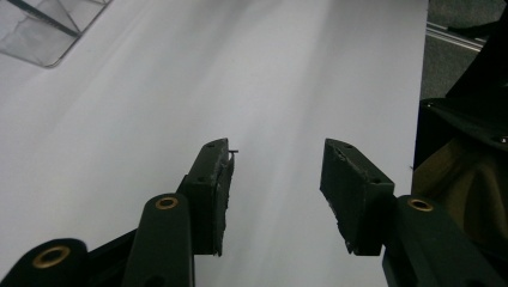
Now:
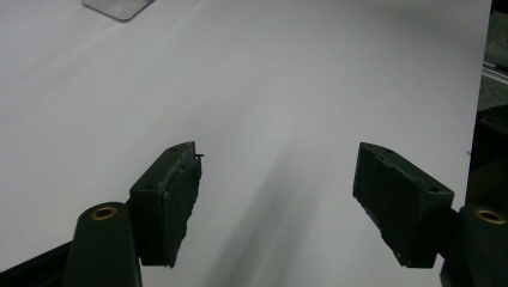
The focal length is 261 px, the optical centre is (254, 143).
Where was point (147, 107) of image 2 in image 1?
[91, 165]
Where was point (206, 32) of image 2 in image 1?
[144, 69]
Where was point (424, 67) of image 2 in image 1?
[366, 79]
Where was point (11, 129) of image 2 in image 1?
out of view
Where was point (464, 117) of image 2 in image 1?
[403, 129]
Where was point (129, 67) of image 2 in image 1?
[65, 122]
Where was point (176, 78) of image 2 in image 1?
[118, 127]
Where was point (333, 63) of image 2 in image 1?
[278, 88]
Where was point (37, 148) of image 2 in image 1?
out of view
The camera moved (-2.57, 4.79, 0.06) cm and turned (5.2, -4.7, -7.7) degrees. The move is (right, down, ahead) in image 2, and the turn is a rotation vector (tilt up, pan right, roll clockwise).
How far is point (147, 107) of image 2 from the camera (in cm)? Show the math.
Match in image 1: (91, 165)
Lens distortion: small
Without the rotation = (91, 165) rotated by (-5.2, 4.7, 7.7) degrees = (115, 168)
Parallax in y = 168 - 107 = 61 px
Pixels from centre = 168 - 143 = 25 px
Depth = (focal length * move down - pixels from centre * move ahead) / parallax = (261 * 4.79 - 25 * 0.06) / 61 = (1250.19 - 1.5) / 61 = 1248.69 / 61 = 20.5 cm
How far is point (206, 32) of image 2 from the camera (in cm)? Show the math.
Match in image 1: (144, 69)
Lens distortion: small
Without the rotation = (144, 69) rotated by (-5.2, 4.7, 7.7) degrees = (179, 84)
Parallax in y = 84 - 32 = 52 px
Pixels from centre = 84 - 143 = -59 px
Depth = (focal length * move down - pixels from centre * move ahead) / parallax = (261 * 4.79 - (-59) * 0.06) / 52 = (1250.19 - (-3.54)) / 52 = 1253.73 / 52 = 24.1 cm
